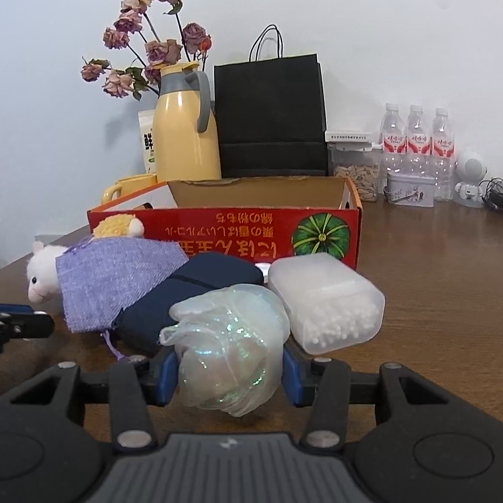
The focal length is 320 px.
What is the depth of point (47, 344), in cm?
24.4
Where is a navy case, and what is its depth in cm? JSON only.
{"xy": [139, 324], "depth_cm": 20.7}
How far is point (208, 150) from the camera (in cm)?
61.7
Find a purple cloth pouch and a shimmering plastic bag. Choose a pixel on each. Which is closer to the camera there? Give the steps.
Purple cloth pouch: at (103, 276), depth ≈ 25.4 cm
Shimmering plastic bag: at (230, 334), depth ≈ 12.2 cm
Compare the depths: 12.2 < 25.4
Answer: shimmering plastic bag
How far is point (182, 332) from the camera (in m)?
0.12
